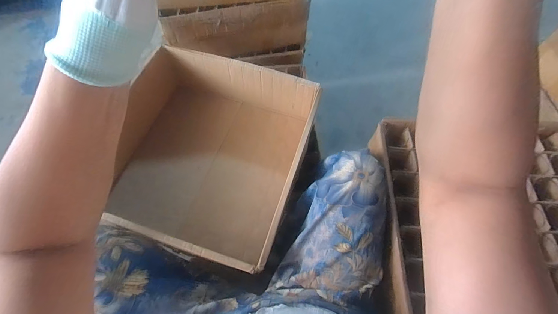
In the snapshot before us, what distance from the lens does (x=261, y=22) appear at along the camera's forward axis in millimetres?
982

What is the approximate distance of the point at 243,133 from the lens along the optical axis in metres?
0.917

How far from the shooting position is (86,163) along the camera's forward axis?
0.721ft

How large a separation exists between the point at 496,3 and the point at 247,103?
871 mm

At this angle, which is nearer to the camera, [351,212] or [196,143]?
[351,212]

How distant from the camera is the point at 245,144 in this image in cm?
89.9

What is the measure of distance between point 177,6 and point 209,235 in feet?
2.407

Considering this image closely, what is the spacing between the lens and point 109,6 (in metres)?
0.157

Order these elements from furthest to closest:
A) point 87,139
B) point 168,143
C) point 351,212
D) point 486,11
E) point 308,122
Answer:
point 168,143
point 308,122
point 351,212
point 87,139
point 486,11

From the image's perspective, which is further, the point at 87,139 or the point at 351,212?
the point at 351,212

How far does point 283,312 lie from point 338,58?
116.3 cm

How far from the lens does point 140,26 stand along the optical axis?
178 millimetres

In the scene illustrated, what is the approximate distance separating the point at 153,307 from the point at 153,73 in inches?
27.52

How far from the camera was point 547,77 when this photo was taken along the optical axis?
988mm

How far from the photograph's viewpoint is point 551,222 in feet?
1.956

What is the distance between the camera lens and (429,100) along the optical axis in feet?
0.724

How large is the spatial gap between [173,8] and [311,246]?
85.0 centimetres

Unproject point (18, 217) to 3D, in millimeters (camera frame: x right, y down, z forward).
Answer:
(-208, 48, 216)

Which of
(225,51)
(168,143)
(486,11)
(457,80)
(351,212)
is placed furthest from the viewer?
(225,51)

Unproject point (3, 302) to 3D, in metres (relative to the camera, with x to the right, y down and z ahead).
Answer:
(-0.209, 0.111, 0.204)

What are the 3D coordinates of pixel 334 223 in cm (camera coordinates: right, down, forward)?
(11.5, 13.6, 55.4)

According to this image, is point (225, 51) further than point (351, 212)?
Yes

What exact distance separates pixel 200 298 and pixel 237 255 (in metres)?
0.177
